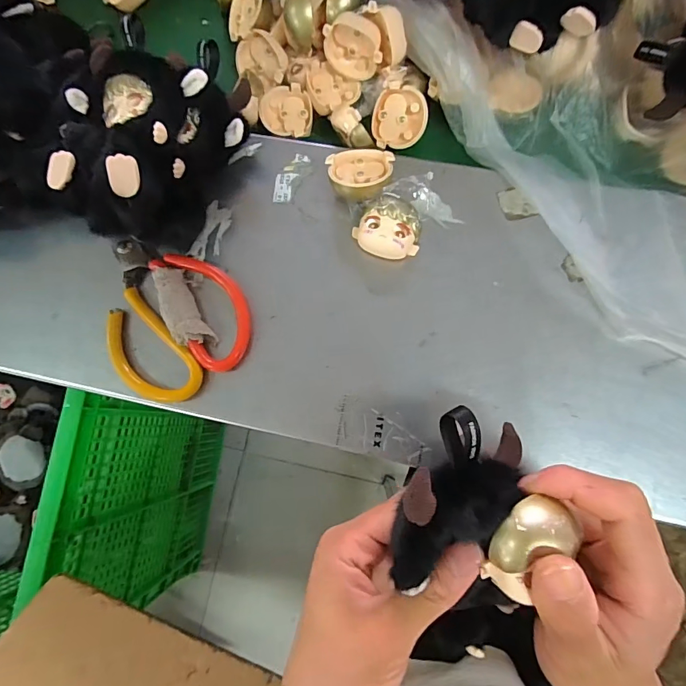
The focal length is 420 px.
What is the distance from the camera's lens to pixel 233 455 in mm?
998

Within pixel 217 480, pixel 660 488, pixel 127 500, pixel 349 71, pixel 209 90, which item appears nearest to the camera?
pixel 660 488

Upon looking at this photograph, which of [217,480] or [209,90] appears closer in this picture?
[209,90]

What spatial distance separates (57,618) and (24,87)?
497mm

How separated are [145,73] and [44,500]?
462mm

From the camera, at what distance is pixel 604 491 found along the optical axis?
0.186 m

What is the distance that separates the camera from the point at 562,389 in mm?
307

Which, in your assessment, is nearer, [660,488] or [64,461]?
[660,488]

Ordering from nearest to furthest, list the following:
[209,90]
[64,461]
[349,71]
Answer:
[209,90] < [349,71] < [64,461]

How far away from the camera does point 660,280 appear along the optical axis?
29.8cm

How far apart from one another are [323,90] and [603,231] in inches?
10.34

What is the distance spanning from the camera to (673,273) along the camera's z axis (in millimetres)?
303

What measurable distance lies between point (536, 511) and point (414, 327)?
0.158 metres

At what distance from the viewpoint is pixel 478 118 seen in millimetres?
347

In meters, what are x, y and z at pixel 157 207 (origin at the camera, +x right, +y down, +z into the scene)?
(-0.129, -0.095, 0.292)

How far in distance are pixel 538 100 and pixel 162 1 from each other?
37.1cm

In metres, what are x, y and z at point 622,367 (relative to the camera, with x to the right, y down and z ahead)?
(0.202, 0.018, 0.303)

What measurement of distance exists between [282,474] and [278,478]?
12mm

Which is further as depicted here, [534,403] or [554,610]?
[534,403]

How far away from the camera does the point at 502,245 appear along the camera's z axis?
1.077 ft

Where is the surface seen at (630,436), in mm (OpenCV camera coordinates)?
(203, 66, 296)

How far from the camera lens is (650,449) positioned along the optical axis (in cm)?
29.3

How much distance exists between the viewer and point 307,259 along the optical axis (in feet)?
1.092
